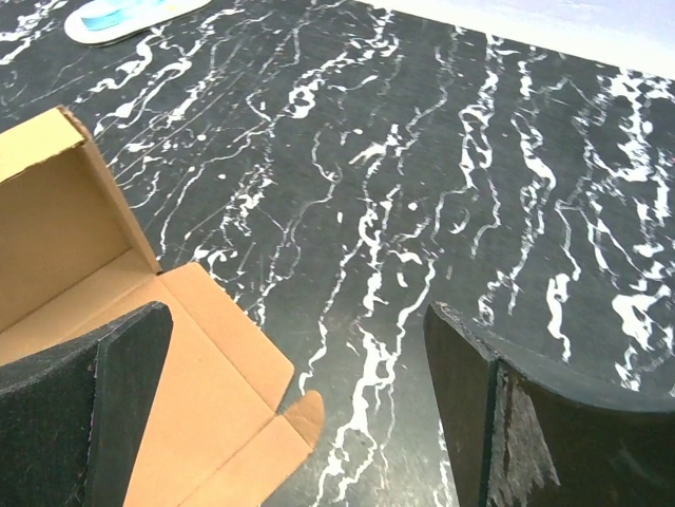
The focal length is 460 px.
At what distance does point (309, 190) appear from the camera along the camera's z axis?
14.47 inches

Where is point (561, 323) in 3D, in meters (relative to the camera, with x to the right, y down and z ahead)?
(0.155, 0.049, 0.322)

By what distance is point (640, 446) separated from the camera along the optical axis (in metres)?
0.053

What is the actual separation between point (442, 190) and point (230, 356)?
0.211m

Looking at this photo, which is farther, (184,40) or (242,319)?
(184,40)

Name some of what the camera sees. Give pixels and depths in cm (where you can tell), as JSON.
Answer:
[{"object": "packet", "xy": [113, 13]}, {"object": "box", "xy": [7, 254], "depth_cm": 23.9}]

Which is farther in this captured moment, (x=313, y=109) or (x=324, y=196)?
(x=313, y=109)

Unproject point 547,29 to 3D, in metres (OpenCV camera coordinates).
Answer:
(0.222, -0.237, 0.491)

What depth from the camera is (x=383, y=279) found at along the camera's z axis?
1.081 feet

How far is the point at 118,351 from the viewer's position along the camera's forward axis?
107 mm

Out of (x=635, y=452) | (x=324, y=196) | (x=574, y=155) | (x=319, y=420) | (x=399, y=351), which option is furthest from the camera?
(x=574, y=155)

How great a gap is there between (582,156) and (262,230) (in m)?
0.287

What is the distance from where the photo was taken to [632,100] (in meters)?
0.451

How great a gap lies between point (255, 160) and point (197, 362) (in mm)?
176

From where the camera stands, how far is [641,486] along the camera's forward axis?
0.057 meters

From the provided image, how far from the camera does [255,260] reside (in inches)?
13.01

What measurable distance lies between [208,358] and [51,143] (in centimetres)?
15.4

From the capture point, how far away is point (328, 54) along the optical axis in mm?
461
